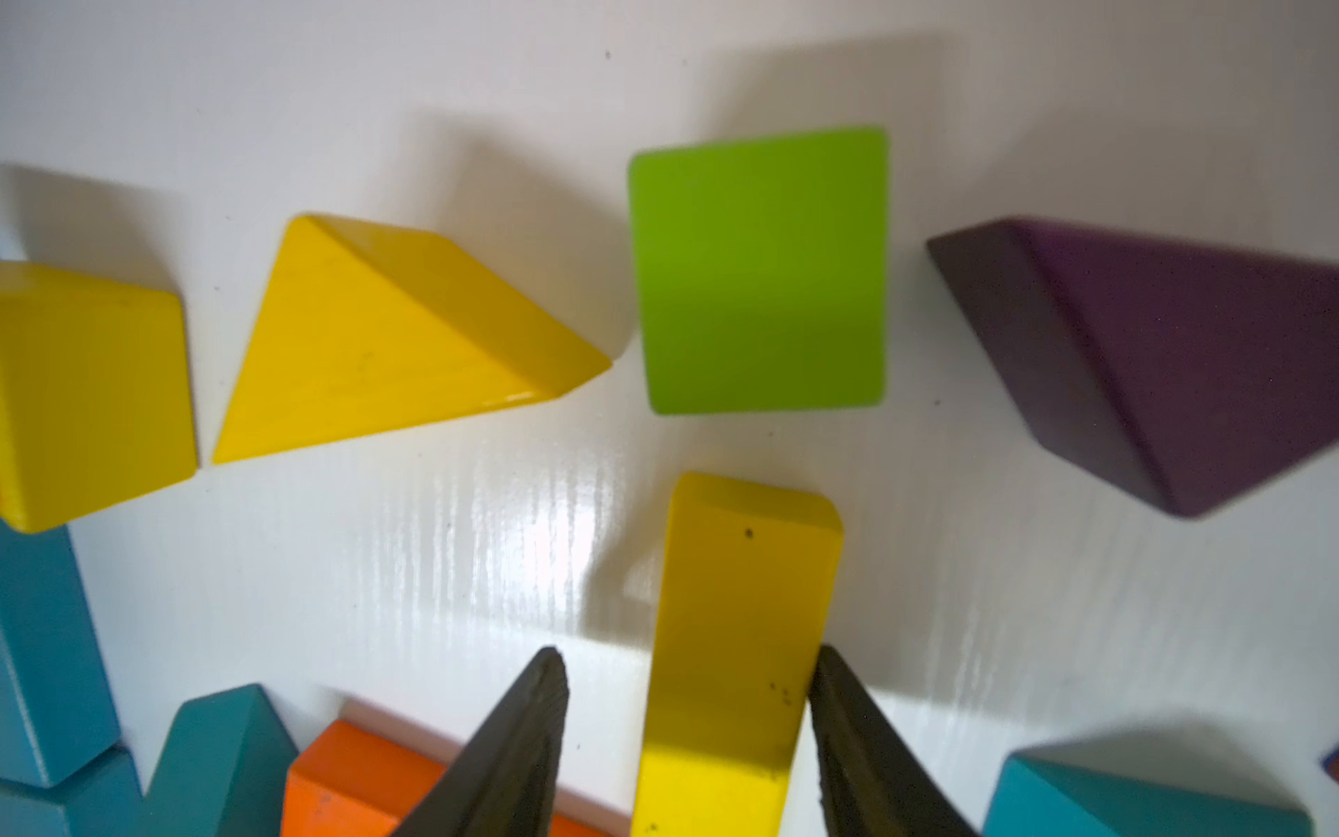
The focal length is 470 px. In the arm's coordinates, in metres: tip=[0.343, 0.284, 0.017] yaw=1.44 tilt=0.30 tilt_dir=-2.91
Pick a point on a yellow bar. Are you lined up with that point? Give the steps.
Yellow bar: at (746, 573)
Where the gripper would land: (682, 677)
Offset right in the picture ≈ 0.012 m
Offset up in the picture ≈ 0.027 m
Picture right, in the arm's axes = (cos(yaw), sin(yaw)) = (cos(1.44), sin(1.44)) = (0.130, 0.991)
Picture up, in the arm's axes = (-sin(yaw), cos(yaw)) = (-0.991, 0.130)
Move = offset right × picture right + offset up × picture up = 0.012 × (0.130, 0.991) + 0.027 × (-0.991, 0.130) = (-0.025, 0.015) m
Target = tip + move = (0.343, 0.284) + (-0.025, 0.015) = (0.318, 0.299) m
Distance to move = √((-0.025)² + 0.015²) = 0.029 m
Lined up (within 0.02 m)? 0.029 ≥ 0.02, so no
